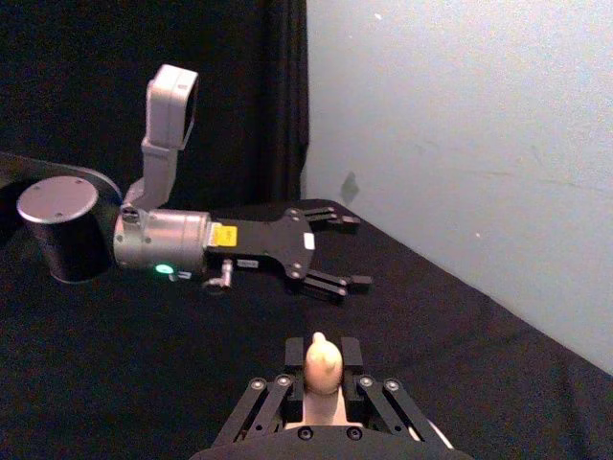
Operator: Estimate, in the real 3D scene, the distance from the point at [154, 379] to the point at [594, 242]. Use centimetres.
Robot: Straight line: 46.8 cm.
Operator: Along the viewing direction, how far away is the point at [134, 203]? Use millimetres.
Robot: It's about 298 mm away.
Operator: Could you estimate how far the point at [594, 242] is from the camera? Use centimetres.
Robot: Roughly 39.3 cm from the viewpoint.
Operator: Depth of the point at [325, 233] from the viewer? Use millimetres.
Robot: That's 711 mm.
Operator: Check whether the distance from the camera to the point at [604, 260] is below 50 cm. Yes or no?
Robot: yes
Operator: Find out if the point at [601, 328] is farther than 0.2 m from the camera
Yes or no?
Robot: yes
